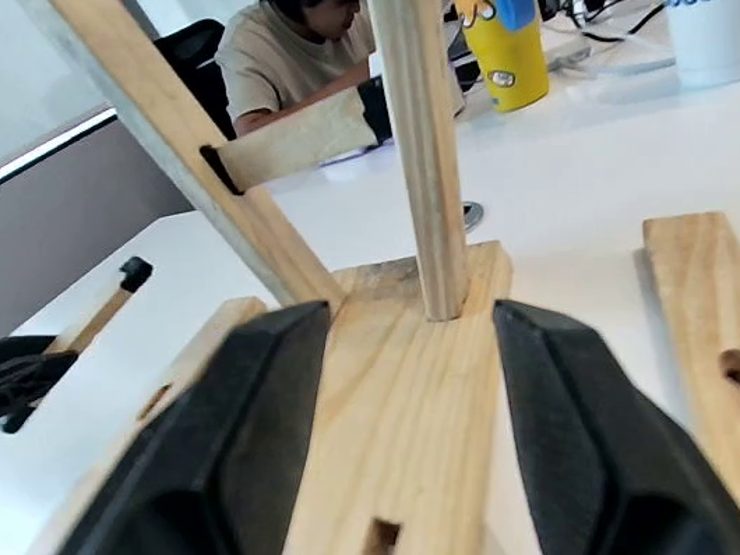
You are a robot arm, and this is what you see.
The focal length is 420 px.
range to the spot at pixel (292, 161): 8.6 inches
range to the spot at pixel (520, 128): 17.6 inches
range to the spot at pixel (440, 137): 6.8 inches
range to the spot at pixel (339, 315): 10.7 inches
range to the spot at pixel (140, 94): 8.6 inches
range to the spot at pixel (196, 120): 9.4 inches
